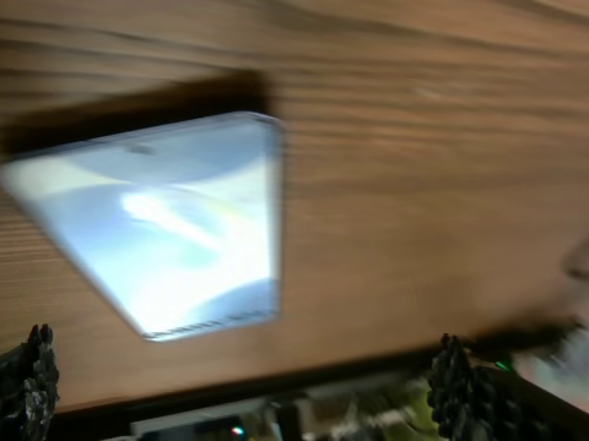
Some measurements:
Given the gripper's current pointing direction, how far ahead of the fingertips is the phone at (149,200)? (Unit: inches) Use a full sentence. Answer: Along the gripper's pointing direction, the phone at (149,200) lies ahead of the fingertips by 1.7 inches.
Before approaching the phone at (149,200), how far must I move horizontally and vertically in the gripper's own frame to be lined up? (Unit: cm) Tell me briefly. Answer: Move 3.0 centimetres to the left and 2.4 centimetres up.
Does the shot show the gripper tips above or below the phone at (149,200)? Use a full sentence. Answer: The gripper tips appear below the phone at (149,200) in the shot.
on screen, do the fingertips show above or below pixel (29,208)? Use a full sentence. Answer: The fingertips appear below pixel (29,208) in the frame.
